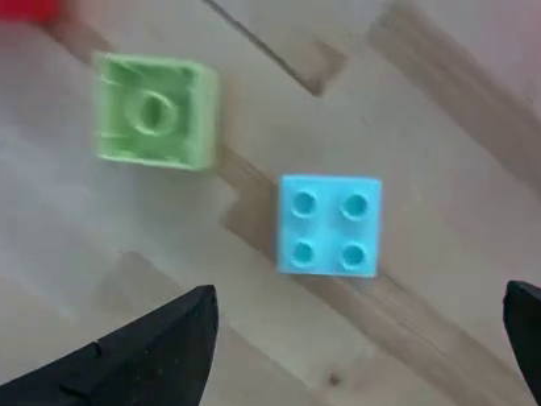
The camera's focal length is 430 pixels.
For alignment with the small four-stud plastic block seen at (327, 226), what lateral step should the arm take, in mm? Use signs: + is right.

-12

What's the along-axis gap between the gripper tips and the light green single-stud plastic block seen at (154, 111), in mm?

43

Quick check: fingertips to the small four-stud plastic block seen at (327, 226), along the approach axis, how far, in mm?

34

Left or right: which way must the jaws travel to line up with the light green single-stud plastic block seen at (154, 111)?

left

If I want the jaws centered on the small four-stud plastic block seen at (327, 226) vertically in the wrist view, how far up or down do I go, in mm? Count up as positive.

10

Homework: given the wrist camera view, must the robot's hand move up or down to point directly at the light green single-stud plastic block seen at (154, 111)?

up

